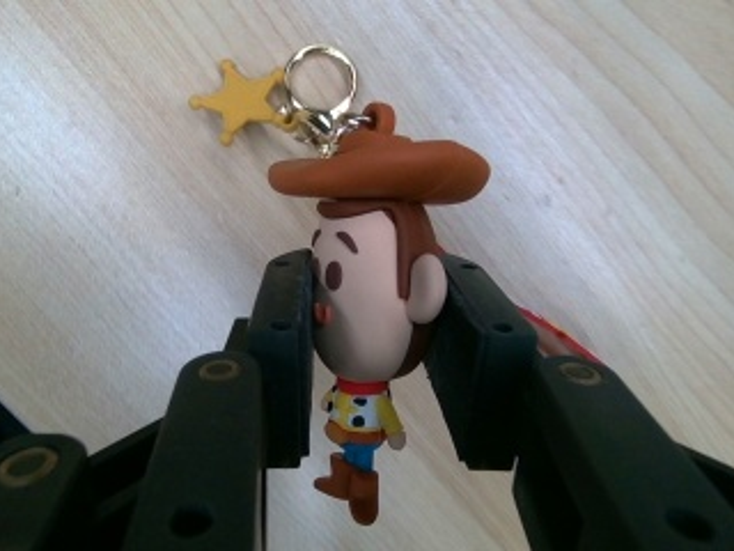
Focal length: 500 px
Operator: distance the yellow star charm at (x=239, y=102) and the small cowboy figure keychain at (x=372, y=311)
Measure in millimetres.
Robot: A string stretched from the yellow star charm at (x=239, y=102) to the small cowboy figure keychain at (x=372, y=311) would measure 96 millimeters.
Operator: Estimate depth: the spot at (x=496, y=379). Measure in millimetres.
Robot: The spot at (x=496, y=379) is at a depth of 78 millimeters.
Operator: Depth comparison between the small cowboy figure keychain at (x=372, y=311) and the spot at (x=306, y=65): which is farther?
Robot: From the camera's viewpoint, the farther of the small cowboy figure keychain at (x=372, y=311) and the spot at (x=306, y=65) is the spot at (x=306, y=65).
